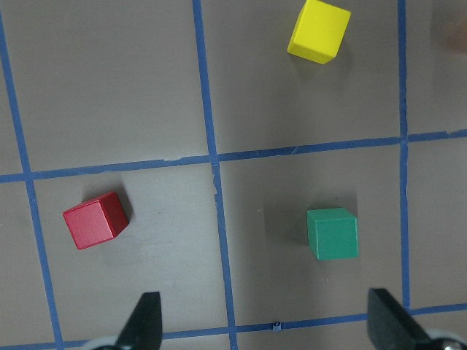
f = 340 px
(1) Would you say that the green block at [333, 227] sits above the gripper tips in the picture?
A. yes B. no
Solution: A
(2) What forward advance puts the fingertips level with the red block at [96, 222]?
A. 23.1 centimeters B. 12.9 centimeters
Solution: A
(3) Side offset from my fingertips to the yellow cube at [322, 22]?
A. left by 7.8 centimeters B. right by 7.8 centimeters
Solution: B
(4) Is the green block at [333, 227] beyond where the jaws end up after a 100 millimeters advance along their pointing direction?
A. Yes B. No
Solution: A
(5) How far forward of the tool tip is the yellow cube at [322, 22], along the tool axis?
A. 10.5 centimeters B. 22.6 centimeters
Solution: B
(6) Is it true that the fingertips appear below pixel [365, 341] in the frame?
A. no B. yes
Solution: A
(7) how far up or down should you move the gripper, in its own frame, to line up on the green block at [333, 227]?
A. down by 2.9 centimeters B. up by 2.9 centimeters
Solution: A
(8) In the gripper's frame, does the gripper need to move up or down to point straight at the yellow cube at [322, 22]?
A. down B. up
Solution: B
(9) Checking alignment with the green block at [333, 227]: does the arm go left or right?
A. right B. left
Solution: A
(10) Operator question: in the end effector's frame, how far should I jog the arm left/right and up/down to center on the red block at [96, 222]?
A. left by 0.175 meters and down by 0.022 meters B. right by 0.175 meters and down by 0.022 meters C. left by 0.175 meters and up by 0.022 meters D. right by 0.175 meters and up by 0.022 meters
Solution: A
